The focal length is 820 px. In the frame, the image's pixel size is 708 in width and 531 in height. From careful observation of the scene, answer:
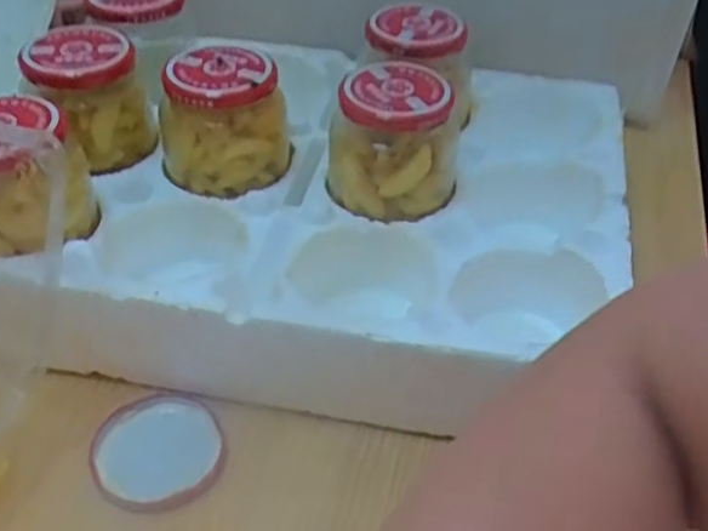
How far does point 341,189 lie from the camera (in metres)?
0.53

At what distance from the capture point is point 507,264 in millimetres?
495

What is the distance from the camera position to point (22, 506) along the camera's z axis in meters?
0.43

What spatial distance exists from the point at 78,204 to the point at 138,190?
0.171 feet

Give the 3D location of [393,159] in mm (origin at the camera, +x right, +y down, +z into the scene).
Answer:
(25, -67, 512)

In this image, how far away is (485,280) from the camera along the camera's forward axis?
0.49 metres

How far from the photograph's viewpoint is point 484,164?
0.57m

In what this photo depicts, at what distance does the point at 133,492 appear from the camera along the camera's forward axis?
0.44 m

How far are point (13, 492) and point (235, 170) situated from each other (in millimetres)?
228

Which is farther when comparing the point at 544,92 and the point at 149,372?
the point at 544,92

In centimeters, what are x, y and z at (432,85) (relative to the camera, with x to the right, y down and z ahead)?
(4.9, -11.3, 51.0)

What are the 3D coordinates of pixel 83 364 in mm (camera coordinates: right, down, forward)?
(-161, 59, 491)

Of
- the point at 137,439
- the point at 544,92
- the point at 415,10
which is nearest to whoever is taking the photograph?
the point at 137,439

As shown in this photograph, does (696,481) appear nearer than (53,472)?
Yes

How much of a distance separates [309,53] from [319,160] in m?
0.14

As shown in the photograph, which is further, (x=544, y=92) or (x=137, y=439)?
(x=544, y=92)

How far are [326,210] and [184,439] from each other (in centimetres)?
16.9

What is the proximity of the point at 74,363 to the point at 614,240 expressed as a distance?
333 millimetres

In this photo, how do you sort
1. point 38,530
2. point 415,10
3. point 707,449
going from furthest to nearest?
1. point 415,10
2. point 38,530
3. point 707,449

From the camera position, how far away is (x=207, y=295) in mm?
445

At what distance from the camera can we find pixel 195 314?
1.454 feet

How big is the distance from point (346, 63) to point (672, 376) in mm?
474

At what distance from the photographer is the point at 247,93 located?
0.51 m
